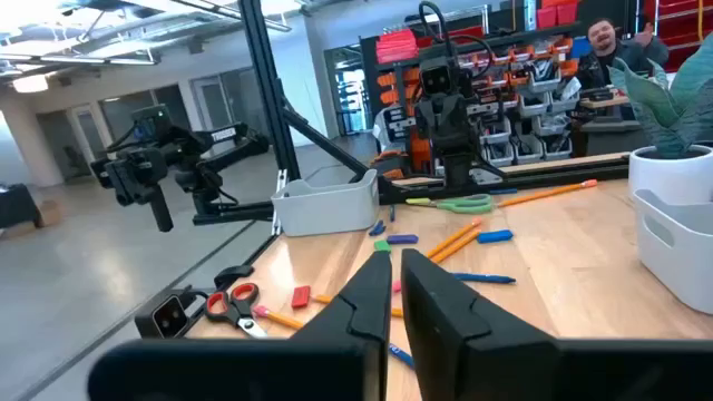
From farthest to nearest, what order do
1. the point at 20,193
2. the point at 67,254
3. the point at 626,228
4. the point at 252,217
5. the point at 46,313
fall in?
the point at 20,193, the point at 67,254, the point at 46,313, the point at 252,217, the point at 626,228

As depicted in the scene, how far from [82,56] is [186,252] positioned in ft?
11.47

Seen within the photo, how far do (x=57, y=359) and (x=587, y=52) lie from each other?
137.74 inches

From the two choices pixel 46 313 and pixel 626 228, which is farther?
pixel 46 313

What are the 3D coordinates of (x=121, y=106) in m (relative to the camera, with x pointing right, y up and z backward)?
(-3.322, 1.347, -5.005)

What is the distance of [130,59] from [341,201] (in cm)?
557.4

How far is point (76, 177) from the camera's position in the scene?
5.20 metres

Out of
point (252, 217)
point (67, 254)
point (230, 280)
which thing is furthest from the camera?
point (67, 254)

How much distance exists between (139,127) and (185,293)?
0.41 metres

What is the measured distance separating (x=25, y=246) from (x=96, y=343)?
3164 mm

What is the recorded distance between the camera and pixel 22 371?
1943 millimetres

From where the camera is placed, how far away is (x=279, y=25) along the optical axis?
186.01 inches

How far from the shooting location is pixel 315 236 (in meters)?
0.68

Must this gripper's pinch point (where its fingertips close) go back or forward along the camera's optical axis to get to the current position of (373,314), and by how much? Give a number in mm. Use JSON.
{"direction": "back", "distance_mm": 43}

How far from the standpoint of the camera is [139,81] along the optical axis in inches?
194.90

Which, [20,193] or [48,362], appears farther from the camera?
[20,193]

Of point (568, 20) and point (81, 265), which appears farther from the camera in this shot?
point (81, 265)

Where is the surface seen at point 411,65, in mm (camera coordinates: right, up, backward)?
(344, 885, -2316)

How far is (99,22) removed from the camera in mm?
4498

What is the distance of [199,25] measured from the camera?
480.3 cm

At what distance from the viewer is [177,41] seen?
4.87 metres

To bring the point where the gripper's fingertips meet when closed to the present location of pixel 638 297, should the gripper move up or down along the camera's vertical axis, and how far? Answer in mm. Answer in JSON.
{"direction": "down", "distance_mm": 77}

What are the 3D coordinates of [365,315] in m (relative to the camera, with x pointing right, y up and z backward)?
(0.001, -0.021, -0.065)

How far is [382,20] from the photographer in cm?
463.8

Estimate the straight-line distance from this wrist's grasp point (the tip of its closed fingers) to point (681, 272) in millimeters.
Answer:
361

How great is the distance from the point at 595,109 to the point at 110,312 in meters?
3.30

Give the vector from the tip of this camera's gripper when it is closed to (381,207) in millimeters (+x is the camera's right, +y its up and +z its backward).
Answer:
(39, 7, -652)
